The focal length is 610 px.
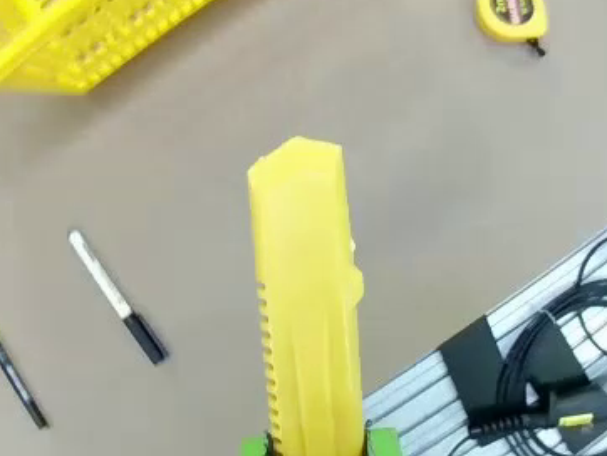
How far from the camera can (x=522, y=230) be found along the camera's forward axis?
0.490m

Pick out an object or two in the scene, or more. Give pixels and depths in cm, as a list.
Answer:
- yellow knife (307,336): 13.0 cm

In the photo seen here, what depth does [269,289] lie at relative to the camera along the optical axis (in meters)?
0.130

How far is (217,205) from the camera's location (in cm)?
50.0

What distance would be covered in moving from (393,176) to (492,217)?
0.089 metres

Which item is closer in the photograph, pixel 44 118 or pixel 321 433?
pixel 321 433

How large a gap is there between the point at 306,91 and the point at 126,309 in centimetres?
23.7

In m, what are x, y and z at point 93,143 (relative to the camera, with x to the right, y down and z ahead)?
(-0.182, -0.076, 0.505)

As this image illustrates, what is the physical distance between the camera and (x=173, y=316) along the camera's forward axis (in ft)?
1.649

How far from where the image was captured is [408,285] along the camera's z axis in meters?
0.494

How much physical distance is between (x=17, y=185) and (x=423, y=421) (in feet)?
1.586

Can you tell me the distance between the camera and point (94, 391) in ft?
1.661

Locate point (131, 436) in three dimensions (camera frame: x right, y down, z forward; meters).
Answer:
(-0.154, 0.185, 0.505)

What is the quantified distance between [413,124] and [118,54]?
0.246 meters

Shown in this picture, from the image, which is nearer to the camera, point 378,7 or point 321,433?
point 321,433

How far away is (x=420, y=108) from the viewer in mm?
493

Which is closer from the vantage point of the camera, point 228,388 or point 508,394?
point 228,388

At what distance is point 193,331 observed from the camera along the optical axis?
50.2 cm
